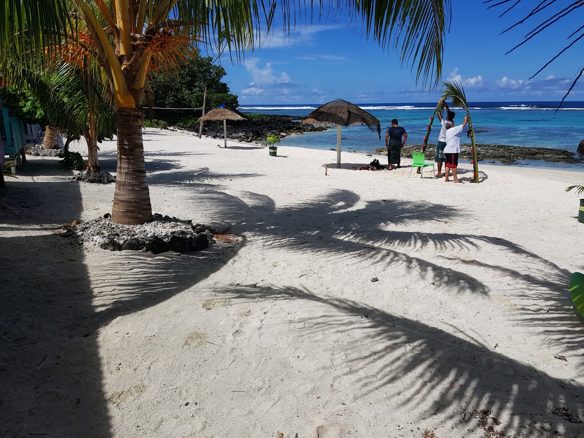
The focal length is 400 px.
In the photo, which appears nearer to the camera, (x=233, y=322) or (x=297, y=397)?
(x=297, y=397)

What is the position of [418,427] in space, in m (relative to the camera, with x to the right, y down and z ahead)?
(0.74, 1.22, 2.34)

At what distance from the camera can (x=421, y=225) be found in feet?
21.1

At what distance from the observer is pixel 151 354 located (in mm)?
2936

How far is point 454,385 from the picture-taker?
2.68 m

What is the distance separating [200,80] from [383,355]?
4172 centimetres

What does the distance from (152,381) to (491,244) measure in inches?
185

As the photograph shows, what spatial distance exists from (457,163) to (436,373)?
8.45 m

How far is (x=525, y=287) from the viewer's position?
418 cm

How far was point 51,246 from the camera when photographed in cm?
475

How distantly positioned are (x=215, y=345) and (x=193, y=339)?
0.19 metres

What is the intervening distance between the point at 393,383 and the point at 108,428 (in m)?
1.78

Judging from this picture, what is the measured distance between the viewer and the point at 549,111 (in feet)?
236

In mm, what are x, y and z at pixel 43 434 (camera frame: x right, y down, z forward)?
(-1335, 1155, 2139)

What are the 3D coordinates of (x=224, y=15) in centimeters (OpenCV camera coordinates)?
(-70, -213, 416)

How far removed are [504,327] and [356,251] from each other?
2.04 meters

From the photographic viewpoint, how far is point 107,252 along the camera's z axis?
4.66 metres

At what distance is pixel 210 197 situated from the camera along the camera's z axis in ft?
25.3

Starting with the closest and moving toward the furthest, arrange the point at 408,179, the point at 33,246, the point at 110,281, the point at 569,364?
the point at 569,364
the point at 110,281
the point at 33,246
the point at 408,179

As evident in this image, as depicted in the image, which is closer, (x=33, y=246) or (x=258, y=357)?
(x=258, y=357)

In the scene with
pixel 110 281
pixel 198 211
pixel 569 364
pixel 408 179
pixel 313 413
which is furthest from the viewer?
pixel 408 179

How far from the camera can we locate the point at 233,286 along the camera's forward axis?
4.11 m

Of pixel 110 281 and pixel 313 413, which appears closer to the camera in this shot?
pixel 313 413
